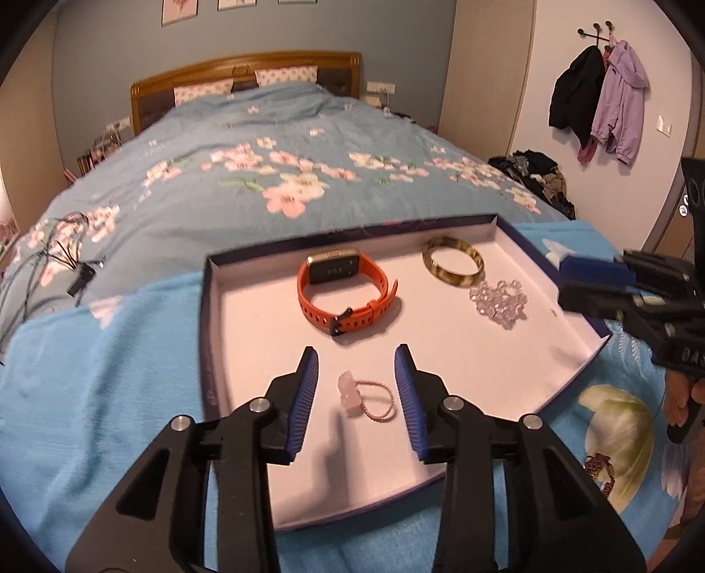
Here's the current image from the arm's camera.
**Question:** If I drew a straight line from the surface at (224, 173) to the pale stone near (348, 393), how long would it be, in mm? Digits only.
**Answer:** 471

**Question:** Let me check the distance from the shallow white-lined tray near (247, 318) to the surface at (151, 362). I need it in mm. Digits only.
**Answer:** 81

**Question:** Distance between the surface at (161, 383) and the surface at (278, 333) please
I need it in mm. Digits only.
**Answer:** 90

**Question:** I want to know how far the pale stone near (348, 393) is from the camera. I need it in mm. Digits only.
**Answer:** 146

**Question:** Taking depth into account, what's the distance between the surface at (394, 318) and the surface at (148, 286), in mm? Digits only.
**Answer:** 212

**Question:** How much more remote from the camera is the shallow white-lined tray near (247, 318) than the surface at (161, 383), in mm? Digits only.
**Answer:** 47

**Question:** What depth would a depth sensor at the camera report for the surface at (148, 286), in mm? Digits only.
**Answer:** 188

**Question:** Say the depth of the surface at (394, 318). I need it in mm. Digits only.
**Answer:** 193

